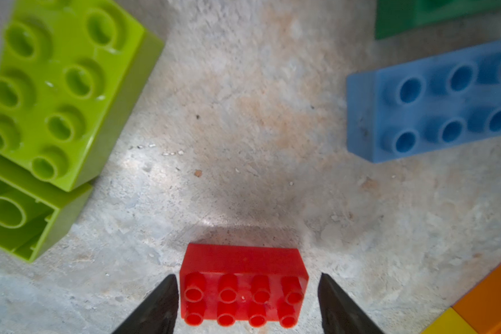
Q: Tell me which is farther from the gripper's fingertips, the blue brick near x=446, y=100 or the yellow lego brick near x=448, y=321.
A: The yellow lego brick
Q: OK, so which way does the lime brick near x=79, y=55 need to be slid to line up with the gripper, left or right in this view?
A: Right
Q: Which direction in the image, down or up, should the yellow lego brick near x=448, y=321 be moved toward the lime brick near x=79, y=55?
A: Up
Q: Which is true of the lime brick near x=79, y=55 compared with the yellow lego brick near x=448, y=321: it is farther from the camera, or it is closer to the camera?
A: Closer
